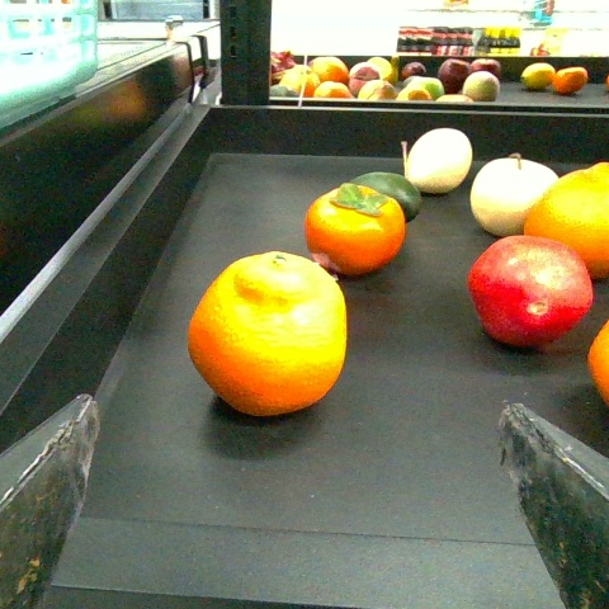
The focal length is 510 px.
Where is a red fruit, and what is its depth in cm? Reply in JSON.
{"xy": [528, 282], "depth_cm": 33.3}
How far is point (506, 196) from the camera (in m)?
0.488
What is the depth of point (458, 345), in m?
0.373
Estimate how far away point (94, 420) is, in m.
0.100
